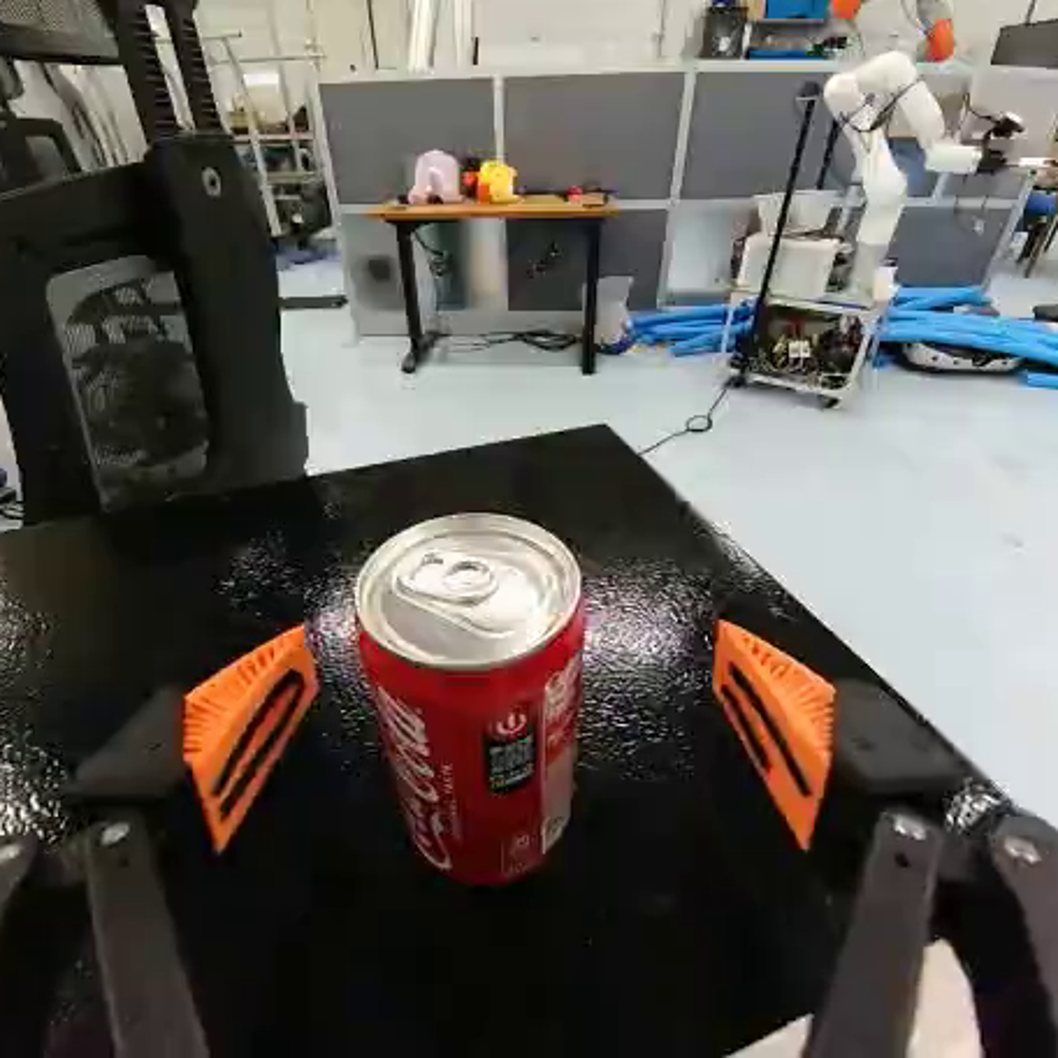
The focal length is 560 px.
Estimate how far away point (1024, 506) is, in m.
1.764
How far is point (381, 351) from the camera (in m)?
3.112
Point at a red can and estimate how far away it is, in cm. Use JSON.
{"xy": [479, 745], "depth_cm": 13.2}
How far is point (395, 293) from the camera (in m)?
3.134
